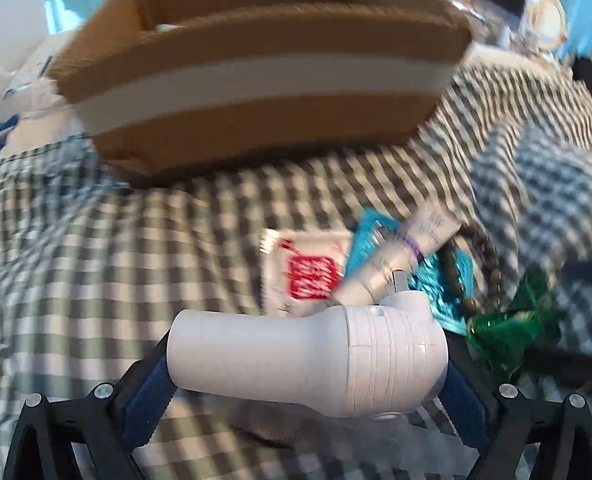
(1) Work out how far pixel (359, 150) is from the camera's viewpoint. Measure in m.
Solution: Roughly 0.234 meters.
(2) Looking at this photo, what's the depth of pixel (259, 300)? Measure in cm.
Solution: Roughly 16.3 centimeters.
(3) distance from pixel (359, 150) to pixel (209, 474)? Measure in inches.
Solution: Roughly 9.7 inches.
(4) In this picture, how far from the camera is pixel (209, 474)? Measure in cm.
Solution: Roughly 8.4 centimeters.
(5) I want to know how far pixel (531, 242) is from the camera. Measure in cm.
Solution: Roughly 17.5 centimeters.
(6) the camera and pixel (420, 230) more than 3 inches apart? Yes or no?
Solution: Yes.
